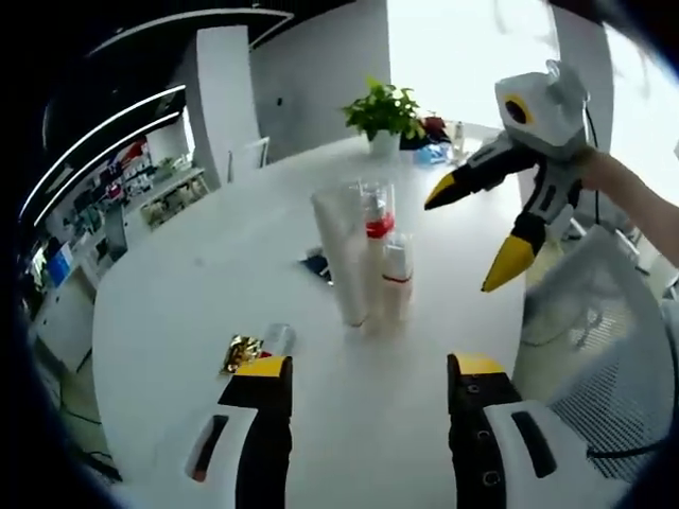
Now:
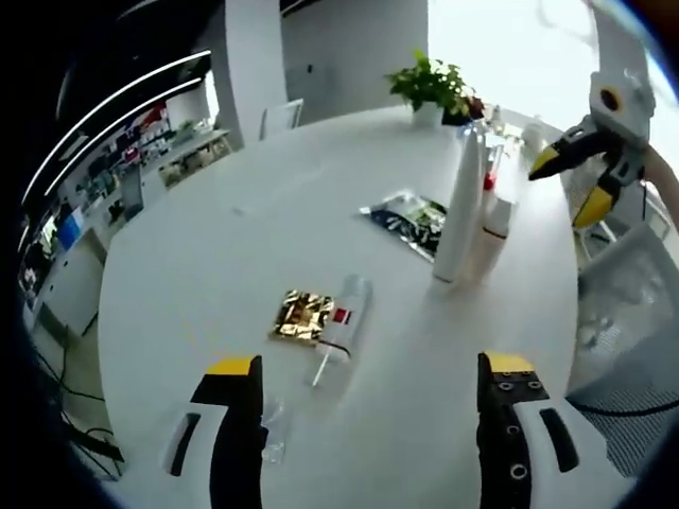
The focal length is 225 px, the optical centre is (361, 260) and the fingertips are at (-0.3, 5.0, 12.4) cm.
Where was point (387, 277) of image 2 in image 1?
[311, 322]
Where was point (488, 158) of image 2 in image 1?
[378, 205]
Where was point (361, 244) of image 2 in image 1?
[293, 291]
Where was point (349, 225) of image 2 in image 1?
[287, 273]
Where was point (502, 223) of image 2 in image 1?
[398, 268]
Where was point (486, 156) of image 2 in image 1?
[375, 204]
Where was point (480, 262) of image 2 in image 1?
[388, 305]
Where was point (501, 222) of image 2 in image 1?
[397, 267]
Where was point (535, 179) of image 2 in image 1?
[434, 208]
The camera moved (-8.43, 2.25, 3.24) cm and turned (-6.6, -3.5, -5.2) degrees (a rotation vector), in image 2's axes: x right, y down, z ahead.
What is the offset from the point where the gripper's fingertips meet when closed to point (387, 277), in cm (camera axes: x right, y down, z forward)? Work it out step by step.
Match in image 1: (311, 322)
Lens distortion: small
With the camera's turn undone = (311, 322) rotated by (6.6, 3.5, 5.2) degrees = (322, 290)
Shift in x = 322 - 387 = -65 px
Pixels from centre = 322 - 361 = -39 px
Depth = (focal length * move right - pixels from centre * move ahead) / shift = (225 * (-8.43) - (-39) * 3.24) / (-65) = (-1896.75 - (-126.36)) / (-65) = -1770.39 / (-65) = 27.2 cm
Right of the camera = (x - centre x) * depth / focal length = (387 - 361) * 27.2 / 225 = 3.1 cm
Down from the camera = (y - centre y) * depth / focal length = (277 - 260) * 27.2 / 225 = 2.1 cm
Offset = (right, down, depth) - fingertips = (3.1, 2.1, 27.2) - (-0.3, 5.0, 12.4) = (3.4, -2.9, 14.8) cm
If I closed now, would that point be between the fingertips? no
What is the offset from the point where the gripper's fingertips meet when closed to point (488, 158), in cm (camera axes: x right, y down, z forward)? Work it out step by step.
Match in image 1: (378, 205)
Lens distortion: too large to triangulate
Depth by eye ~ 16.9 cm
Right of the camera ~ 11.8 cm
Down from the camera ~ -9.5 cm
Offset = (right, down, depth) - fingertips = (11.8, -9.5, 16.9) - (-0.3, 5.0, 12.4) = (12.1, -14.5, 4.5) cm
If I closed now, would that point be between the fingertips? no
